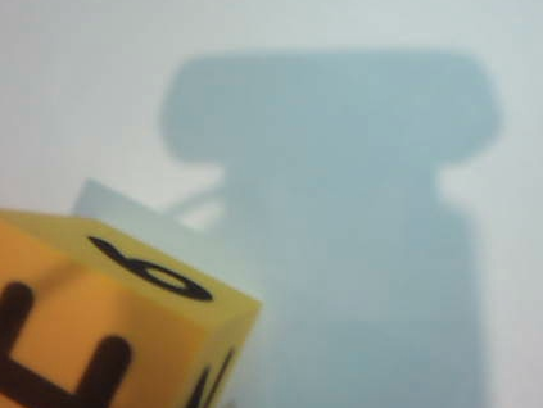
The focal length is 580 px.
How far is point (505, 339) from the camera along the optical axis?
136 millimetres

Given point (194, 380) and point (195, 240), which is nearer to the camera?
point (194, 380)

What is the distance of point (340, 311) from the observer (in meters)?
0.143

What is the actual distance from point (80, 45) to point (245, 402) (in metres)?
0.103

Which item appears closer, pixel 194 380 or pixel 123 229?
pixel 194 380

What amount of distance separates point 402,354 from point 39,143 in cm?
10.9

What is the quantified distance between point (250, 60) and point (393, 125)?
0.131 ft

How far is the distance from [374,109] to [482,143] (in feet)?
0.090

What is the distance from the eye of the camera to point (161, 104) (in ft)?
0.506

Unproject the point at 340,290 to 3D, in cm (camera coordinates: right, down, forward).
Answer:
(1.7, 2.1, 14.3)

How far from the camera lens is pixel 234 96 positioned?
151 mm

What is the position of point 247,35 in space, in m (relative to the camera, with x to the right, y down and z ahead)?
(-0.006, -0.043, 0.152)

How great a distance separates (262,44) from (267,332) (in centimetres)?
7.3

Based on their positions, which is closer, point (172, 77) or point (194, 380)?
point (194, 380)

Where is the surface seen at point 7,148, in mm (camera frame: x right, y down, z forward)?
(-71, -15, 160)

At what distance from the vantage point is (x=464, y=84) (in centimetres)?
14.2

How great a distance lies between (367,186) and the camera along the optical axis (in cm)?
14.4

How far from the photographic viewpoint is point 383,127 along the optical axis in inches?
5.68

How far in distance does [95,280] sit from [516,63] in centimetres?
10.8

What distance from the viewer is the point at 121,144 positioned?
15.5cm

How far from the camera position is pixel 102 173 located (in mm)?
155
